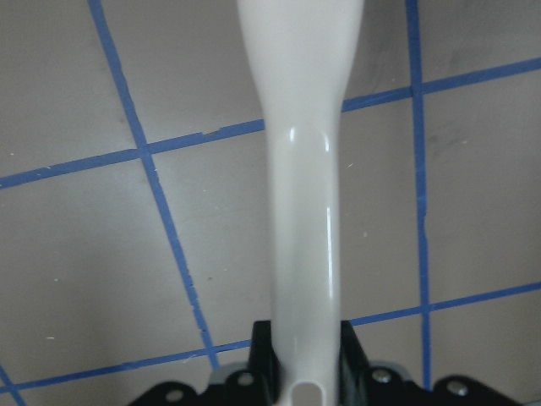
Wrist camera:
Seen from the camera, pixel (89, 155) lies at a depth of 0.347 meters.
From the lens, pixel (421, 35) is about 0.321 meters away.
Given pixel (277, 193) and pixel (357, 95), the farther one from the lens is pixel (357, 95).
Pixel (180, 117) is at a depth of 0.338 meters.
By my estimate, pixel (81, 263) is 0.391 meters from the camera.
The distance between the camera and pixel (172, 238) comes out to 0.385 meters.
